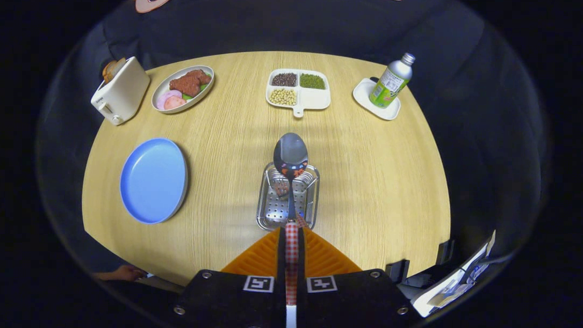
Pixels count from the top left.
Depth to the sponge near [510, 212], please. not found
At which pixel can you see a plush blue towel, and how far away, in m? can't see any plush blue towel
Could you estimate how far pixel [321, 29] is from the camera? 0.418 meters
